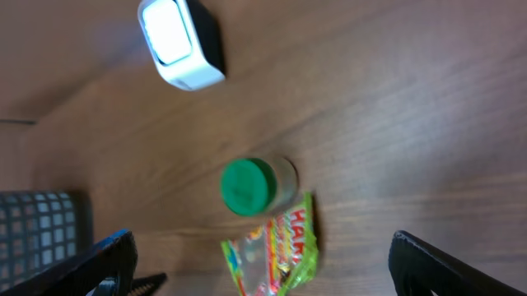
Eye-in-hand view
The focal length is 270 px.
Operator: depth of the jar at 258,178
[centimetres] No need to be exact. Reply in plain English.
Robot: The estimated depth of the jar at 258,178 from the camera is 29 centimetres.
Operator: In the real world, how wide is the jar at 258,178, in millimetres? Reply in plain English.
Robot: The real-world width of the jar at 258,178 is close to 61 millimetres.
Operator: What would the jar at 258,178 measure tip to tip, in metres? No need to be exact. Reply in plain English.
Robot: Taking its longest dimension, the jar at 258,178 measures about 0.10 metres.
